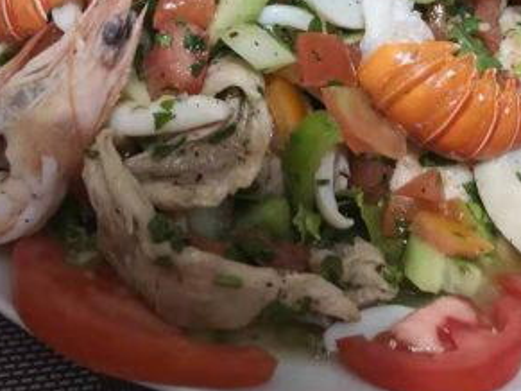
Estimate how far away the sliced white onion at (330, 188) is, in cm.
31.3
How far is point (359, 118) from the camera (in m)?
0.32
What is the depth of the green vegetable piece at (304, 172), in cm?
31.2
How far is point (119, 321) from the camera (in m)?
0.25
